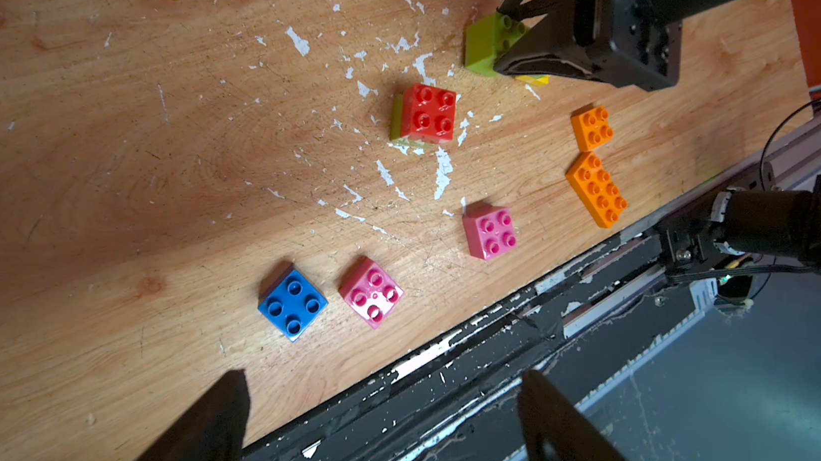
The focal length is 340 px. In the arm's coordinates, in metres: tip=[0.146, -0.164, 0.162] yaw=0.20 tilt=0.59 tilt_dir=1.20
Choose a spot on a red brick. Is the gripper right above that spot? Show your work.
Red brick: pixel (431, 113)
Spot straight below the gripper: (313, 284)
Error right in the picture ≈ 0.075 m
Error up in the picture ≈ 0.104 m
Picture right, in the arm's axes = (cos(yaw), sin(yaw)) = (cos(0.20), sin(0.20)) = (0.980, 0.199)
Picture up, in the arm's axes = (-sin(yaw), cos(yaw)) = (-0.199, 0.980)
Move = error right * picture right + error up * picture up = 0.075 * (0.980, 0.199) + 0.104 * (-0.199, 0.980) = (0.053, 0.117) m
Goal = tip + move = (0.146, -0.164) + (0.053, 0.117) = (0.199, -0.047) m
Length of the move = sqrt(0.053^2 + 0.117^2) = 0.128 m
Lined up (within 0.02 m)? 0.128 >= 0.02, so no
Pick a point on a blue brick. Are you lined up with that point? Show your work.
Blue brick: pixel (291, 302)
Spot straight below the gripper: (313, 284)
Error right in the picture ≈ -0.013 m
Error up in the picture ≈ -0.010 m
Picture right, in the arm's axes = (cos(yaw), sin(yaw)) = (cos(0.20), sin(0.20)) = (0.980, 0.199)
Picture up, in the arm's axes = (-sin(yaw), cos(yaw)) = (-0.199, 0.980)
Move = error right * picture right + error up * picture up = -0.013 * (0.980, 0.199) + (-0.010) * (-0.199, 0.980) = (-0.011, -0.012) m
Goal = tip + move = (0.146, -0.164) + (-0.011, -0.012) = (0.135, -0.176) m
Length of the move = sqrt((-0.011)^2 + (-0.012)^2) = 0.016 m
Lined up (within 0.02 m)? 0.016 < 0.02, so yes
